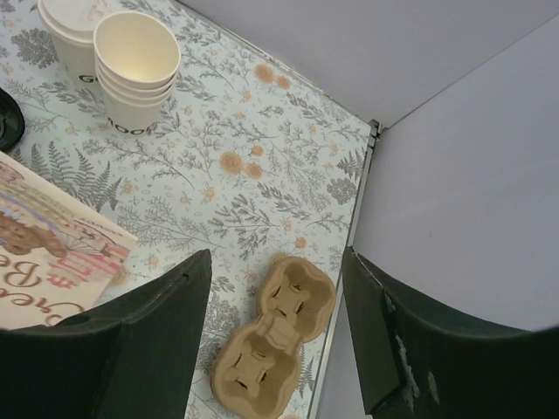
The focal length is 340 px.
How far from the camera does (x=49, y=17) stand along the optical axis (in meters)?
0.379

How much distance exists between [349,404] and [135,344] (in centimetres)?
51.4

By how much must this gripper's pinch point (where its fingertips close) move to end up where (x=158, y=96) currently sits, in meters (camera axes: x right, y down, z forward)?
(-0.141, -0.156, 0.251)

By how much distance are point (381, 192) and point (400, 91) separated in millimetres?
200

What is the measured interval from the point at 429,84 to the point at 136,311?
682 millimetres

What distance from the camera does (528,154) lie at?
423 millimetres

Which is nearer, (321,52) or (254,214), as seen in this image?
(254,214)

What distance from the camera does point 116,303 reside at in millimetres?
88

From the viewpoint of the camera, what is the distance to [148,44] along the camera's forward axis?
0.382 meters

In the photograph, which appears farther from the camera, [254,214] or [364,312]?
[254,214]

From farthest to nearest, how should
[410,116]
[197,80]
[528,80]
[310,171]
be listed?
1. [410,116]
2. [310,171]
3. [197,80]
4. [528,80]

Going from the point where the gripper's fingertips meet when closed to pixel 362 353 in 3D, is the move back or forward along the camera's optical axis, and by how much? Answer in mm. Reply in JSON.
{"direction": "back", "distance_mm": 36}

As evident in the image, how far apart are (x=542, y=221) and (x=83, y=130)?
0.583 metres

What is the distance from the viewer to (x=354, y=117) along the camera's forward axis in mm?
717

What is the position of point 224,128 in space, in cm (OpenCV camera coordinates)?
(-9.1, -14.1, 57.1)

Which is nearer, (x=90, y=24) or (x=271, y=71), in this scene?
(x=90, y=24)

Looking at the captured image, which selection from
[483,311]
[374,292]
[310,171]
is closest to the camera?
[374,292]

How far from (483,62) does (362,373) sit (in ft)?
2.053

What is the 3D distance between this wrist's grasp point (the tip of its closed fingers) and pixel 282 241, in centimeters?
41.5

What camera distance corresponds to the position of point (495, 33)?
0.519m

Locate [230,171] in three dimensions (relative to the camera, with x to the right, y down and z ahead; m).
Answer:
(-0.080, -0.067, 0.554)

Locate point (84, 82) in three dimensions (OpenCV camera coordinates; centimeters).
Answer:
(-27.4, -18.3, 47.5)

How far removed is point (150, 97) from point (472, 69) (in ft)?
1.721

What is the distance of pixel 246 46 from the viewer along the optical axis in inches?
25.20

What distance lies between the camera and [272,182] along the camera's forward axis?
58.4cm

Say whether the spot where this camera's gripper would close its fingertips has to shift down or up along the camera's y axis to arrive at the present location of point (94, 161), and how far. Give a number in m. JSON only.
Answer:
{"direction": "up", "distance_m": 0.090}

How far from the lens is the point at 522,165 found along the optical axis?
424 mm
